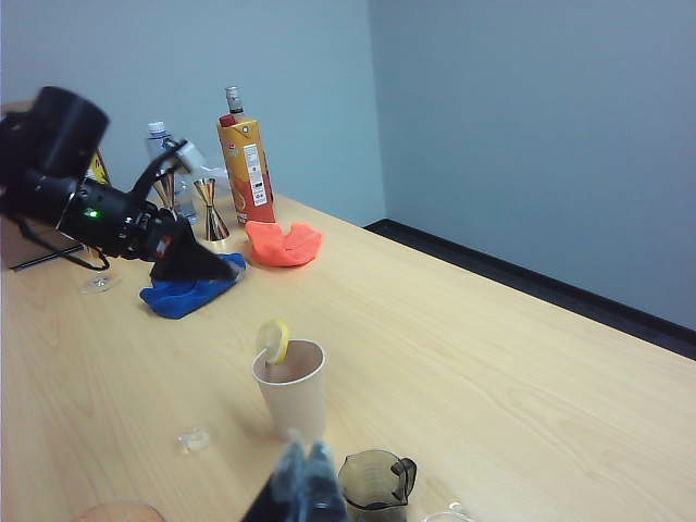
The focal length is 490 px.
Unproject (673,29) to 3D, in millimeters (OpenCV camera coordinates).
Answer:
(916, -658, 1415)

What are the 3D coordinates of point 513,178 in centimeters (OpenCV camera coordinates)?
(67.7, -34.1, 210.2)

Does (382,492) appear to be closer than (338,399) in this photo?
Yes

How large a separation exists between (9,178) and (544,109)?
182.6 cm

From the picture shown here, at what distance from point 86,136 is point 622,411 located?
59.2 centimetres

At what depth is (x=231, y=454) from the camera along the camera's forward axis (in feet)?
1.75

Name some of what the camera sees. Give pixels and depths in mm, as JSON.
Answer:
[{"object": "orange cloth", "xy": [283, 243], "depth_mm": 944}, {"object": "juice carton", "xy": [244, 169], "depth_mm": 1040}, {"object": "blue cloth", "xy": [185, 290], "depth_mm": 840}]

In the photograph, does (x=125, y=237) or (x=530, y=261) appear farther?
(x=530, y=261)

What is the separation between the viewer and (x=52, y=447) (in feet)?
1.86

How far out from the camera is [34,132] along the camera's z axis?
41.0cm

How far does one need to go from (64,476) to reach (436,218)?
2.27m

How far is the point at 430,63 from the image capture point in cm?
221.5

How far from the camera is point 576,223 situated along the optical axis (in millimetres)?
1941

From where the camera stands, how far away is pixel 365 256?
92.2cm

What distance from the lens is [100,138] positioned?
45.5cm

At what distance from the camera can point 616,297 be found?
1.94 m

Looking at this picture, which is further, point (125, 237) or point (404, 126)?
point (404, 126)

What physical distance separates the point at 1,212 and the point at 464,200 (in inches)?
85.18
